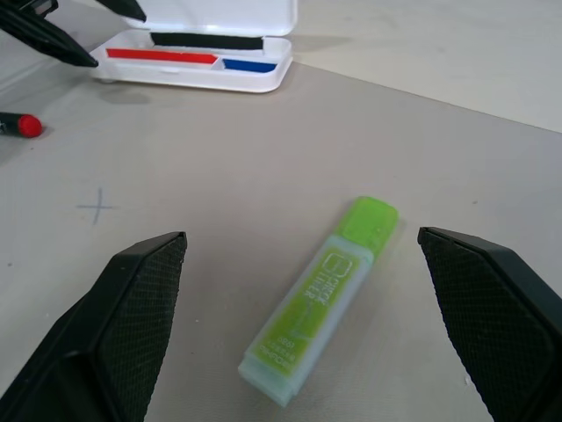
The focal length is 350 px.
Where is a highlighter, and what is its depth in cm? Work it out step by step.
Pixel: (320, 294)
Opposite edges: (297, 280), (345, 312)
Apparent size = √((345 - 297)² + (312 - 280)²) = 58 px
Actual size ≈ 2.5 cm
Distance = focal length × actual size / apparent size = 350 × 2.5 / 58 = 15.1 cm
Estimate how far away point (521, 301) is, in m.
0.063
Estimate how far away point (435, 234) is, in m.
0.095
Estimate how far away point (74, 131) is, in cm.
28.2
